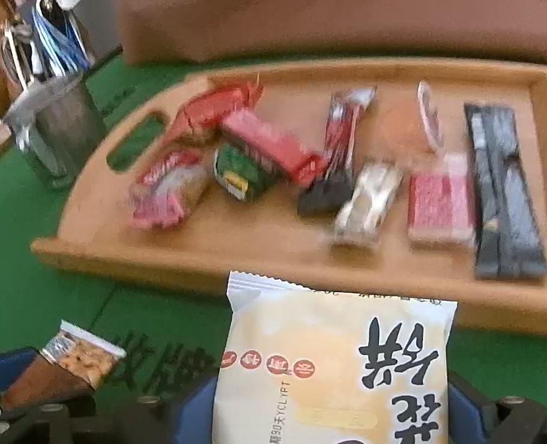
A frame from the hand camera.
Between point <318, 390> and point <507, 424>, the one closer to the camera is point <507, 424>.
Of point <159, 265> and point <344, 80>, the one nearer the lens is point <159, 265>.
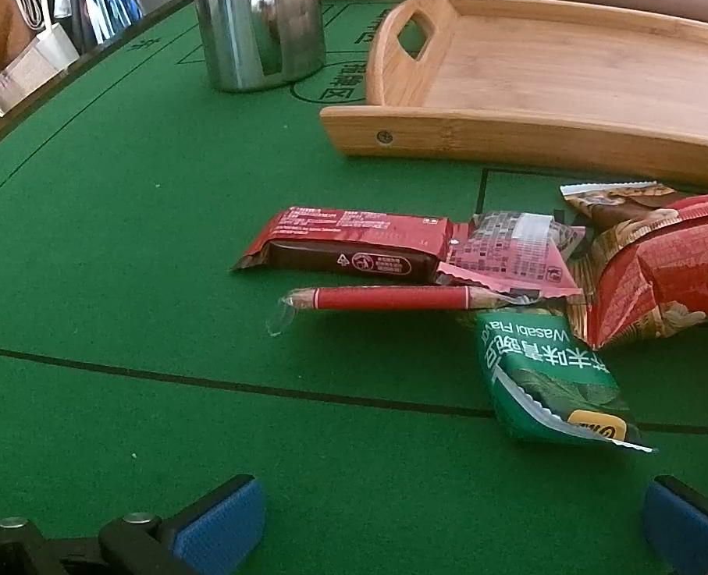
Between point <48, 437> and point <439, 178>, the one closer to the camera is point <48, 437>.
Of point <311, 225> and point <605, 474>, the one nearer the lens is point <605, 474>.
